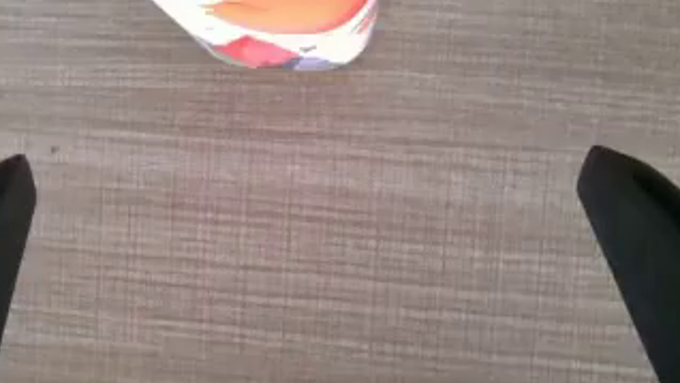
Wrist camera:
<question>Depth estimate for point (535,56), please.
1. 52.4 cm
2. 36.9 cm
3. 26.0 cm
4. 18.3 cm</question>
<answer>3.</answer>
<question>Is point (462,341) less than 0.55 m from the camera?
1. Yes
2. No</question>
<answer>1.</answer>
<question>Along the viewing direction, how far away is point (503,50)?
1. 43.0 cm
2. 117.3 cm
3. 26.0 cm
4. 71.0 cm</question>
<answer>3.</answer>
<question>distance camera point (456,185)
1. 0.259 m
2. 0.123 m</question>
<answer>1.</answer>
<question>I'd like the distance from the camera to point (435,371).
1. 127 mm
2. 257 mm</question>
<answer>2.</answer>
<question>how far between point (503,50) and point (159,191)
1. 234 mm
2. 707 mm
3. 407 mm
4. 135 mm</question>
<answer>4.</answer>
